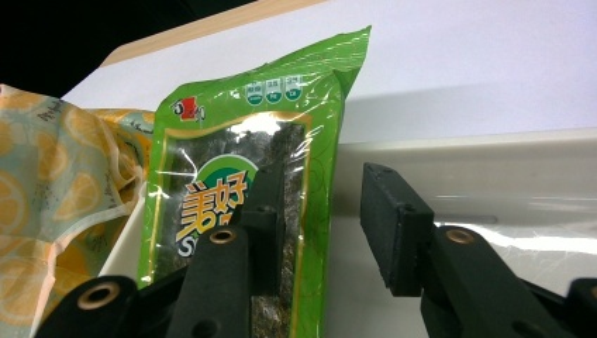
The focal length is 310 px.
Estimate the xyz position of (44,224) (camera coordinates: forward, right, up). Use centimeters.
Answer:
(17.4, -14.5, -3.2)

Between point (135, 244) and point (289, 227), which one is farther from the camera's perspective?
point (135, 244)

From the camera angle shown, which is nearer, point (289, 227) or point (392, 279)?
point (392, 279)

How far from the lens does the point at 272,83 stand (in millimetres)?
129

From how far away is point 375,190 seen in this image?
8.7 cm

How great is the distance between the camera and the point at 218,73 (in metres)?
0.303

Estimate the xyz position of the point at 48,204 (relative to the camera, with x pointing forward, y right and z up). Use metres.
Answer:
(0.180, -0.148, -0.022)

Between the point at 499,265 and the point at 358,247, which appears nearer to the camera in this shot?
the point at 499,265

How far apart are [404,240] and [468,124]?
114 millimetres

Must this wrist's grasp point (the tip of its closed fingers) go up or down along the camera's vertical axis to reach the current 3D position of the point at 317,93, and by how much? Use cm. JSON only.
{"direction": "up", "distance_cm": 3.6}

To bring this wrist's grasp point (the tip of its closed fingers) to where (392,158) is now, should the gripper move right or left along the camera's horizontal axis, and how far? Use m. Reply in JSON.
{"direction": "right", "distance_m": 0.031}

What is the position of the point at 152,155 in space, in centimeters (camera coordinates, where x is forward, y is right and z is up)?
(16.1, -7.7, 0.7)

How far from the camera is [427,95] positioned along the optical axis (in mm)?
179

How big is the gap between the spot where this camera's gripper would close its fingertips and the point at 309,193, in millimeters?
6

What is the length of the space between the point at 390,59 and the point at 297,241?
15.2 centimetres

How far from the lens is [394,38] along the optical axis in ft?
0.721

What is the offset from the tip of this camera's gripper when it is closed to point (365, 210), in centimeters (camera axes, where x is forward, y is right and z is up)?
(-1.5, 1.3, -0.7)

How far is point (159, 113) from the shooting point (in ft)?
0.529

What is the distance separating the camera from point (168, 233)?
151 millimetres

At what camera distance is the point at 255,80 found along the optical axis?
5.24 inches

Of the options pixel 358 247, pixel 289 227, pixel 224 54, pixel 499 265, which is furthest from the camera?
pixel 224 54

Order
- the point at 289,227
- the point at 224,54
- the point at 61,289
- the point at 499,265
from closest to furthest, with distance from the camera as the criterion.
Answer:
the point at 499,265
the point at 289,227
the point at 61,289
the point at 224,54

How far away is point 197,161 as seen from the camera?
14.8 cm

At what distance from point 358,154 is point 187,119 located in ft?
0.279

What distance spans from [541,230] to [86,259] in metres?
0.238

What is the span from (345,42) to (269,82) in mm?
35

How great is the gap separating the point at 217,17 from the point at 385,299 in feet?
1.457
